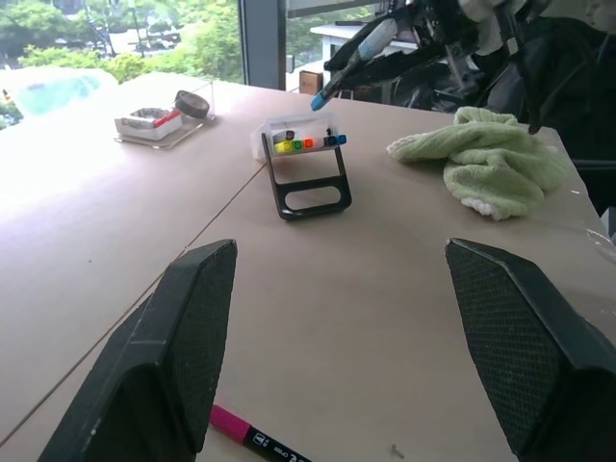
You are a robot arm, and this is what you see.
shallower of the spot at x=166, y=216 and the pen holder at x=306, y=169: spot at x=166, y=216
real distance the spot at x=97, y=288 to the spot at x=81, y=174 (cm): 20.8
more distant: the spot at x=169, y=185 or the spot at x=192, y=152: spot at x=192, y=152
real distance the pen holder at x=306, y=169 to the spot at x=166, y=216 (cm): 17.1
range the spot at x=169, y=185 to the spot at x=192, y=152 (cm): 8.5
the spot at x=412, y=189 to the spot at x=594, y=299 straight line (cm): 20.3
